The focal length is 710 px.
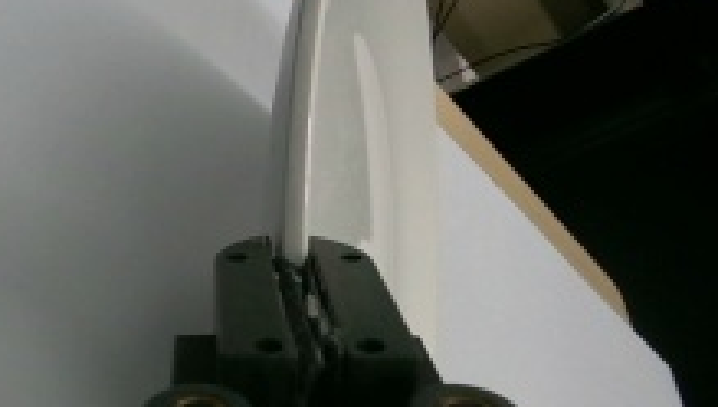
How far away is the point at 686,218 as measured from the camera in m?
1.07

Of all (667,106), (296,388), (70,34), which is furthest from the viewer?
(667,106)

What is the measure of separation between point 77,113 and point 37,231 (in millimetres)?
41

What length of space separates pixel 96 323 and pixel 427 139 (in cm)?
15.0

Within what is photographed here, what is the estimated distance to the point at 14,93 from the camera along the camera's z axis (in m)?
0.17

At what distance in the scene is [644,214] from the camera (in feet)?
3.59

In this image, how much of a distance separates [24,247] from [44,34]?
0.214 ft

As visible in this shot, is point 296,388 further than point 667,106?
No

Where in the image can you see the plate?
(355, 103)

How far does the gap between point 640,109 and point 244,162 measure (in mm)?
948

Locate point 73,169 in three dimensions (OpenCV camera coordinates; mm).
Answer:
(-73, -9, 174)

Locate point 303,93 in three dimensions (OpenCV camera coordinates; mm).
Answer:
(-11, -21, 142)

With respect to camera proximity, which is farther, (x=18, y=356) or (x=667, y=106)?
(x=667, y=106)

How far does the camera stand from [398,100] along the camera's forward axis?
26.3 centimetres

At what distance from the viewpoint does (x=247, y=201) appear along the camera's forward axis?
23.8 cm

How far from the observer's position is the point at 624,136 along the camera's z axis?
109.9 cm

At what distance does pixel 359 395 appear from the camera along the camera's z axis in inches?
3.12

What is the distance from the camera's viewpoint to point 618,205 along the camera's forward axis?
1.11m
